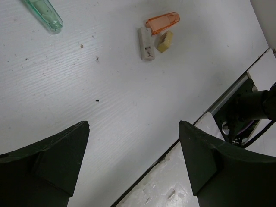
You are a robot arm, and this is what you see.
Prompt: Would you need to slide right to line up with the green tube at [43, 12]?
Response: no

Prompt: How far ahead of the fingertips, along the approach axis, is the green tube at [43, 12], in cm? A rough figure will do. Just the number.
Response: 14

